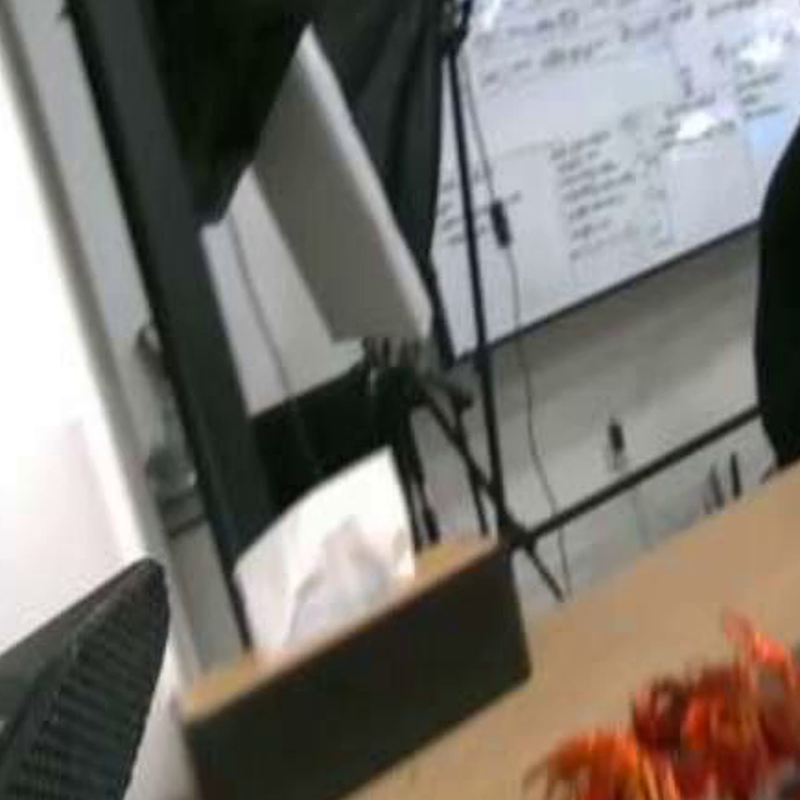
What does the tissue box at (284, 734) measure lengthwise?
22.3 cm.
